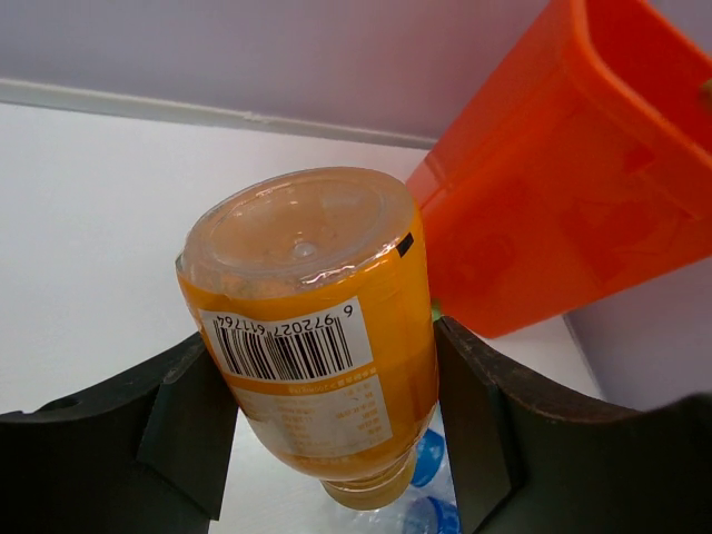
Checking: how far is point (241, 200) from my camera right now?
12.0 cm
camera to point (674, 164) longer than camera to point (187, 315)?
no
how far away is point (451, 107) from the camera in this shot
77.6 cm
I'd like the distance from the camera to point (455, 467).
11.7 cm
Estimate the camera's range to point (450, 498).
48.9 cm
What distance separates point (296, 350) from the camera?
9.2 cm
